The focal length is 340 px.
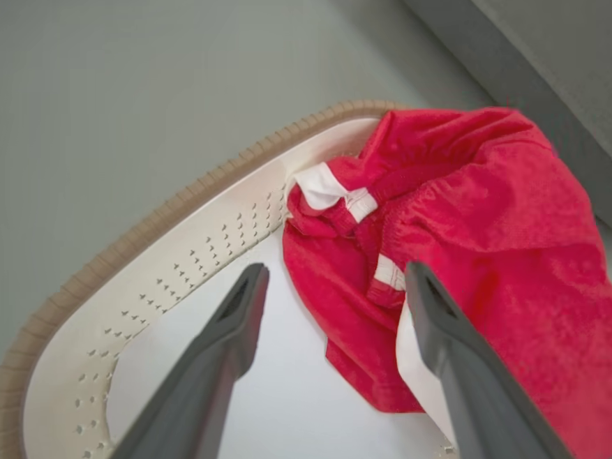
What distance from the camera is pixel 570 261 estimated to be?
0.646 ft

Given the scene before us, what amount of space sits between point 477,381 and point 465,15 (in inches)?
16.91

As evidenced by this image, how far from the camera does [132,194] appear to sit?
0.331 m

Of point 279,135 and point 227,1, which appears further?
point 227,1

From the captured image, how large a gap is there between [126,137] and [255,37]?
0.645 ft

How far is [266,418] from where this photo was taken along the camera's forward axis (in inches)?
9.57

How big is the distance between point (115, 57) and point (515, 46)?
0.422m

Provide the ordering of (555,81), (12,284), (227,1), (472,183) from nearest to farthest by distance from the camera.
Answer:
1. (472,183)
2. (12,284)
3. (555,81)
4. (227,1)

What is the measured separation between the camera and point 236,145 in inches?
14.51

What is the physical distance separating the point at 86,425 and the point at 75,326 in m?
0.056

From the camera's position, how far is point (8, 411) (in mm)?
136

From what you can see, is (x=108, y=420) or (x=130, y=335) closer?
(x=108, y=420)

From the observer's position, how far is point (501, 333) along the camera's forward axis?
7.72 inches

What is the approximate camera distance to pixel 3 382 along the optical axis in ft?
0.453

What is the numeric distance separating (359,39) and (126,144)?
31.7cm

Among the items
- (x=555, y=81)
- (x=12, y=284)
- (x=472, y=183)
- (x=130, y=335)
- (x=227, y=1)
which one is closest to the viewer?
(x=472, y=183)

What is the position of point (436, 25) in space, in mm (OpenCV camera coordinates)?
(162, -253, 417)

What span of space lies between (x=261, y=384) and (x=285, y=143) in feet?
0.574

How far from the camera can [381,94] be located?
1.411 ft

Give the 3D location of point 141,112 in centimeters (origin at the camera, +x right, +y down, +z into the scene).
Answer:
(-16.8, -11.9, 36.2)

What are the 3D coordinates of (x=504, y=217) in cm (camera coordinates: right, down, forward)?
(11.5, -0.7, 18.9)

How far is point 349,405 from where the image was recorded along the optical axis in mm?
250

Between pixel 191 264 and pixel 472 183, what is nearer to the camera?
pixel 472 183
